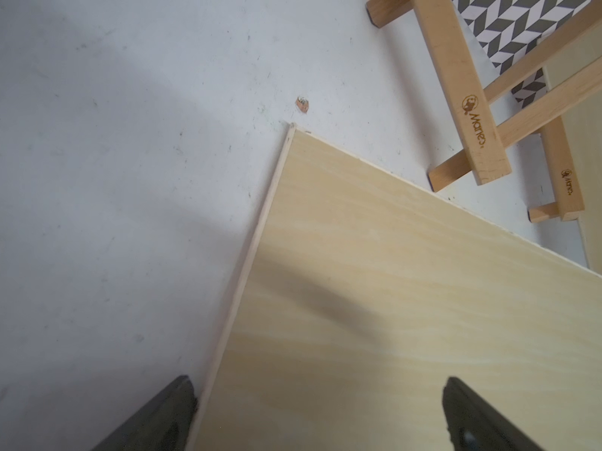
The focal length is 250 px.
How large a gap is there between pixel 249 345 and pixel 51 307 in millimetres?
70

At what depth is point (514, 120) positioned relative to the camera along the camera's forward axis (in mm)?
197

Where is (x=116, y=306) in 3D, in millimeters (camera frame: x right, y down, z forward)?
(-67, 28, 89)

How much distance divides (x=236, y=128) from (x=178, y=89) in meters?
0.031

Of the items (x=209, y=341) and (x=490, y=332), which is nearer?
(x=209, y=341)

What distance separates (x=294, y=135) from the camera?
15.0 centimetres

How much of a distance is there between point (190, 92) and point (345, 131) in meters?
0.107

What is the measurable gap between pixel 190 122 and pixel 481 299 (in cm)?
23.0

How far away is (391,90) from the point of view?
0.242 metres

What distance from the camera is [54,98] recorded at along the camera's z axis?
95 millimetres

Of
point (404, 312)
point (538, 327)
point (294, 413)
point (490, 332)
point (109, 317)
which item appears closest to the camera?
point (109, 317)

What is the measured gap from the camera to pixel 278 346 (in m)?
0.117

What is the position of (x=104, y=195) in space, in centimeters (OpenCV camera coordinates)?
(-7.6, -1.1, 9.6)

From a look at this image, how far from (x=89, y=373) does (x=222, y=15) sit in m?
0.176

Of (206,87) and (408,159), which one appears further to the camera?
(408,159)

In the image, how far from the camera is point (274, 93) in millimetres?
158

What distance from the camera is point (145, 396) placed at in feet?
0.284

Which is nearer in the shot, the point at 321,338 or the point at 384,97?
the point at 321,338

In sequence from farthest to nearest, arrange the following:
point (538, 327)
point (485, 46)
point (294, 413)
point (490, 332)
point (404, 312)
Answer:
point (485, 46) > point (538, 327) > point (490, 332) > point (404, 312) > point (294, 413)

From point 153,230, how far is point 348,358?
11.2 centimetres

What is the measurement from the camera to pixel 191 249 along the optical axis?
108 millimetres

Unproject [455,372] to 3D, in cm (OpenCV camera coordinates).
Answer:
(10.1, 9.0, 16.5)

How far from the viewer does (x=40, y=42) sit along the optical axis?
97 mm
